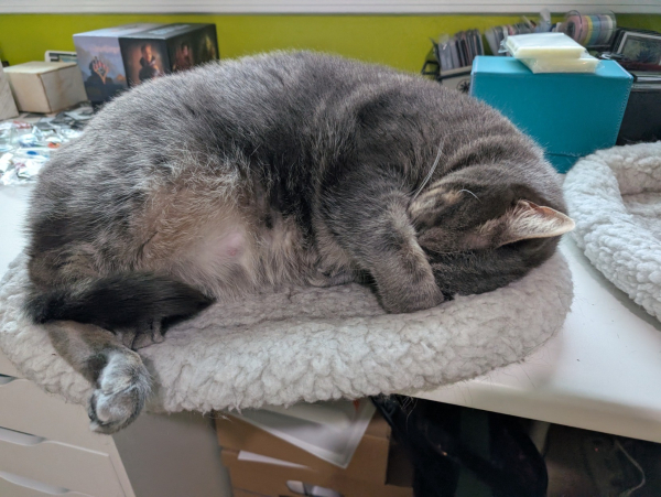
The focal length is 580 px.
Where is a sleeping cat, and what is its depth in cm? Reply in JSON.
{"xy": [272, 203], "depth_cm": 53.6}
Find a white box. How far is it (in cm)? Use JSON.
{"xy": [45, 86], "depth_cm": 84.4}
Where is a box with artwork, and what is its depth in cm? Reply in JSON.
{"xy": [168, 50], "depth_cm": 74.1}
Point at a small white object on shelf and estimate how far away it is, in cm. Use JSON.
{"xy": [550, 53], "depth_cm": 62.6}
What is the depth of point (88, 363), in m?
0.44
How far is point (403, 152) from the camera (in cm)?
51.5
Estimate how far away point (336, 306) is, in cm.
51.1
